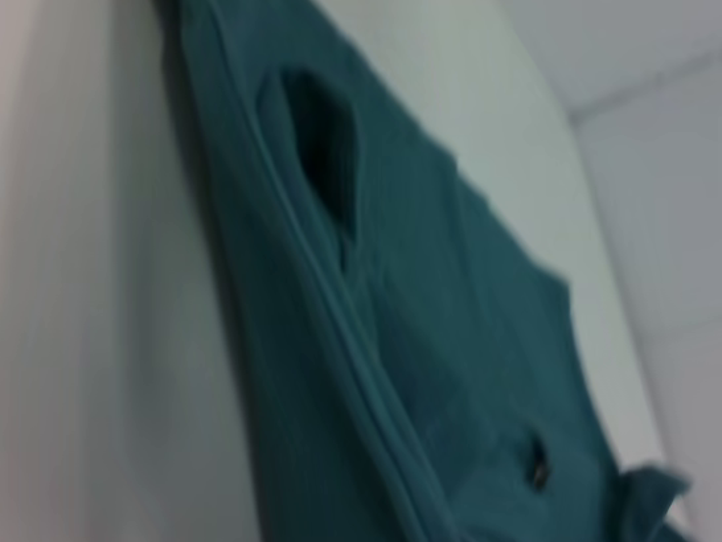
1. What depth does the camera see pixel [216, 506] at? Measure in m. Format: JSON
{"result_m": 0.235}
2. What depth does the camera see pixel [694, 128] at? Measure in m. Format: JSON
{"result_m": 1.055}
3. What depth does the camera see pixel [468, 198] at? Measure in m. Format: JSON
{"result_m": 0.561}
4. What depth does the camera see pixel [167, 188] at? Measure in m. Format: JSON
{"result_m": 0.270}
5. What depth does the camera see pixel [656, 448] at? Measure in m. Format: JSON
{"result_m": 0.871}
